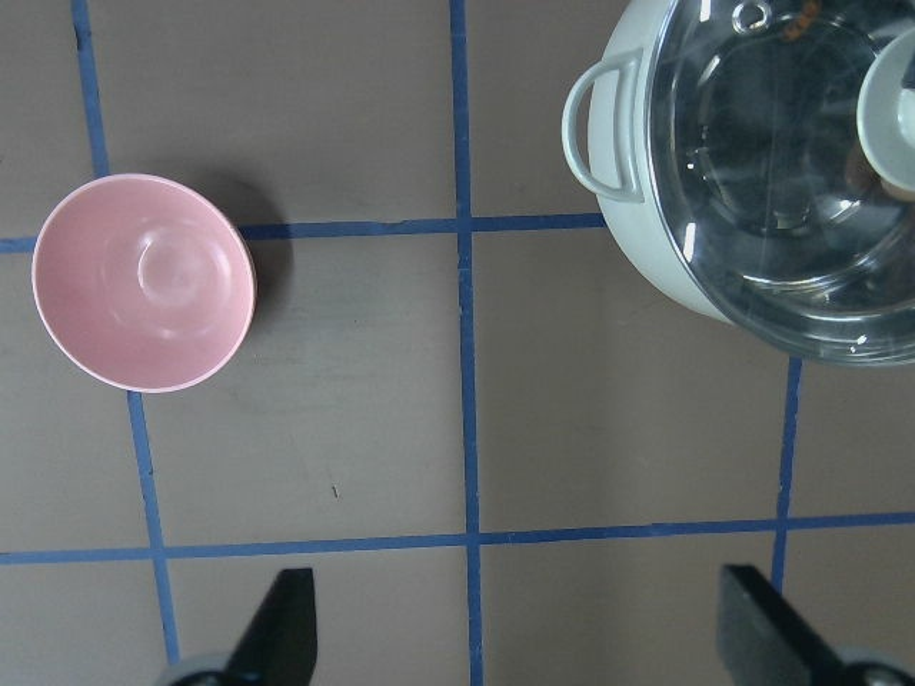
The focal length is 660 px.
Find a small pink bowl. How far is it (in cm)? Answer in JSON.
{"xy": [145, 272], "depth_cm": 44.8}
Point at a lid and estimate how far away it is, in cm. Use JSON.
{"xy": [789, 232], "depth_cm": 41.4}
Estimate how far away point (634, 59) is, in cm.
32.0
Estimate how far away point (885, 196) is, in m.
0.406
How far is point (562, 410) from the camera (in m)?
0.486
